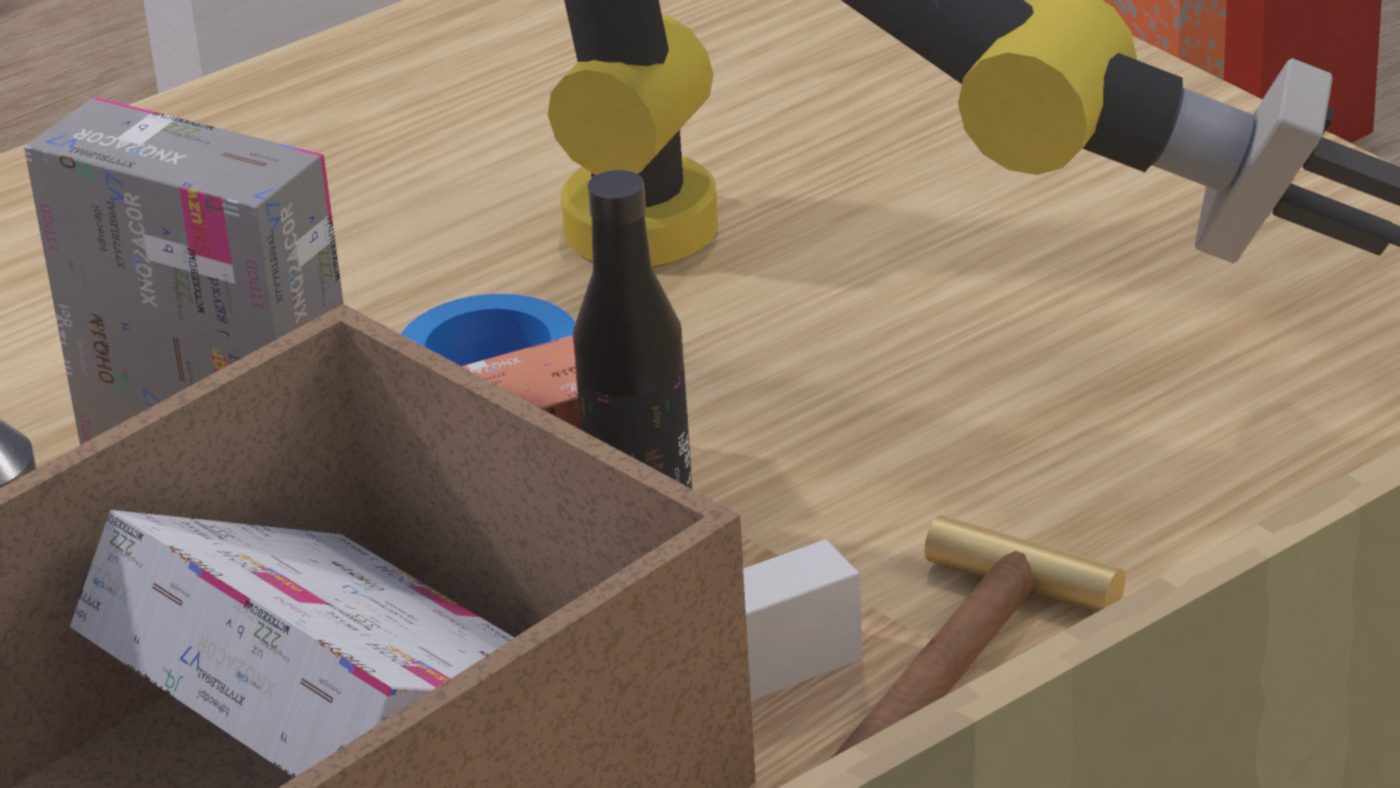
Prompt: What is the direct line distance between point (x=588, y=367) and the bottle at (x=630, y=338)?
(a) 0.03 m (b) 0.01 m (c) 0.02 m
Response: a

Prompt: From this vantage point, how far off is the bottle at (x=630, y=338)?
(a) 3.89 m (b) 0.87 m (c) 1.84 m
Response: c

Prompt: From this vantage point, how far off is the box at (x=173, y=251)?
(a) 1.89 m (b) 1.10 m (c) 0.38 m (d) 0.64 m
Response: a

Prompt: Please tell me the depth of point (x=588, y=367) as seen from the camera.
(a) 1.85 m (b) 3.10 m
Response: a

Prompt: distance camera point (x=576, y=209)
(a) 2.18 m (b) 1.05 m
Response: a

